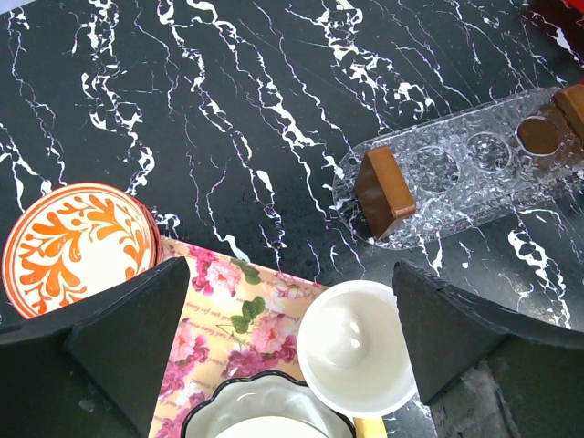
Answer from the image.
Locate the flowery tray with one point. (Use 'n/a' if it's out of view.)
233,319
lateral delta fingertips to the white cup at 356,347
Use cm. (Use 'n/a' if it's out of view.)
5.4 cm to the right
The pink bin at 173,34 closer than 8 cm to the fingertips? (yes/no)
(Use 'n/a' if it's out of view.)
n/a
